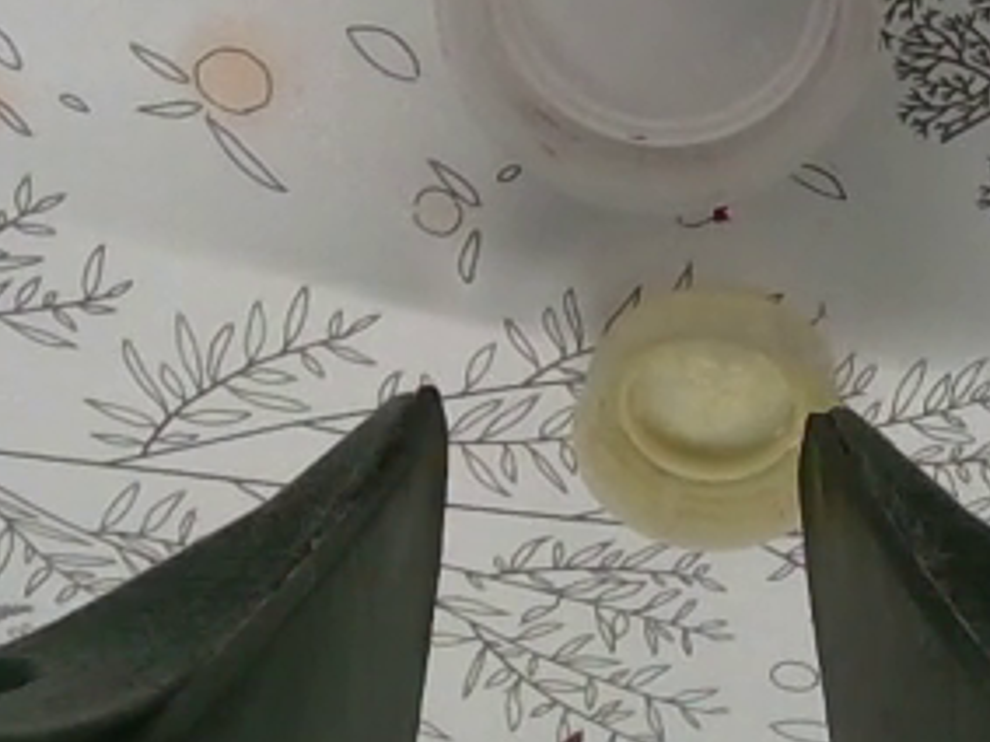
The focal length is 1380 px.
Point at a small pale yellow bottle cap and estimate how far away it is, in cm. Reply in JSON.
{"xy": [704, 390], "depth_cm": 16.0}
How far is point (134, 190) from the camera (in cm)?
15.9
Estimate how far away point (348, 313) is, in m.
0.165
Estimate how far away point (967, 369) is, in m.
0.160
